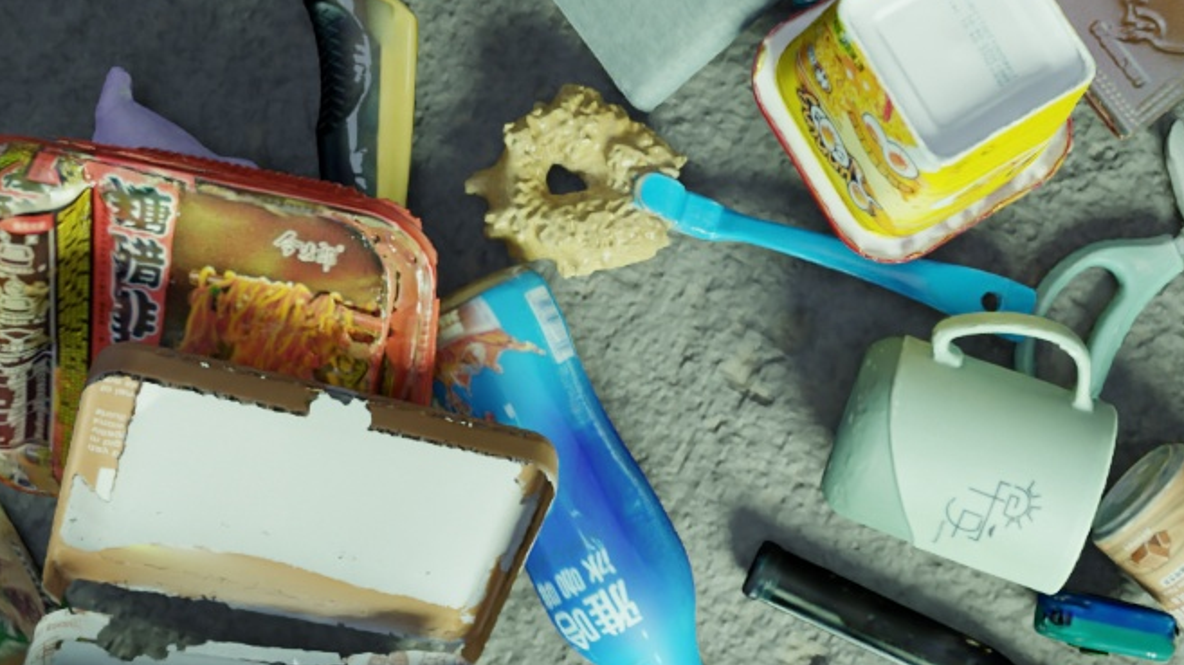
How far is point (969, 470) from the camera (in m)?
0.650
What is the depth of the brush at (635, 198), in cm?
72.3
